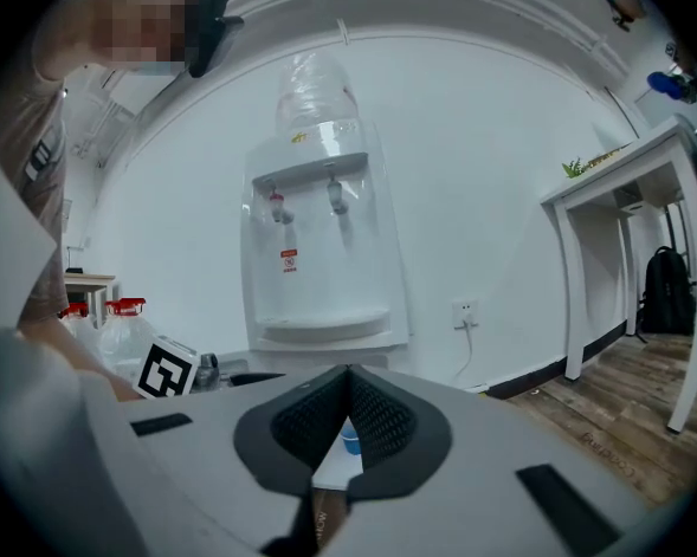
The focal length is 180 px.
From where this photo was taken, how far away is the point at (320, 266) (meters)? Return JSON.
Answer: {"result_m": 0.325}
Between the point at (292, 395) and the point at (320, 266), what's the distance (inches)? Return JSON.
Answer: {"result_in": 10.7}
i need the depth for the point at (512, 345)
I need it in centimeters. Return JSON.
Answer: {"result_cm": 47.8}
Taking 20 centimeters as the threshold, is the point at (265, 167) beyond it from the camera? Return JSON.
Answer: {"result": true}
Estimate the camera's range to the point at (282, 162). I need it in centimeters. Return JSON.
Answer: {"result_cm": 31.1}
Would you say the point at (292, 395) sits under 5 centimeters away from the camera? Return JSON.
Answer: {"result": false}
